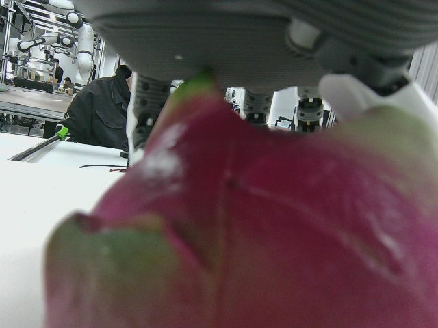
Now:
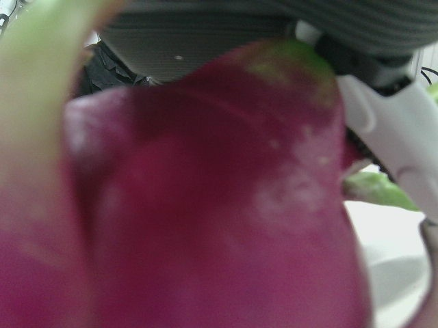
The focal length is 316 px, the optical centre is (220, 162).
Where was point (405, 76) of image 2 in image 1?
on the gripper
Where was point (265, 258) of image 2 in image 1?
out of view
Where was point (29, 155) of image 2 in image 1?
out of view
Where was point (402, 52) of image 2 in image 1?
on the gripper
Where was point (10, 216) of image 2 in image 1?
out of view
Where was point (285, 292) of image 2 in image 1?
out of view
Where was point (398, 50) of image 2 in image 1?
on the gripper
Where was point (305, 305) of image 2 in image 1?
out of view
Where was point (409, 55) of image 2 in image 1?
on the gripper
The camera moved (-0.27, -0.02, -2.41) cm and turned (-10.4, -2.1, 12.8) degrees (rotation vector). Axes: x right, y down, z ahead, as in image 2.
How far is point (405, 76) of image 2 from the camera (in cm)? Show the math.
In image 1: it moves with the camera, so can't triangulate
Estimated depth ≈ 8.8 cm
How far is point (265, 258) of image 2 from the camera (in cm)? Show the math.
In image 1: out of view, so can't triangulate
Estimated depth ≈ 7.4 cm
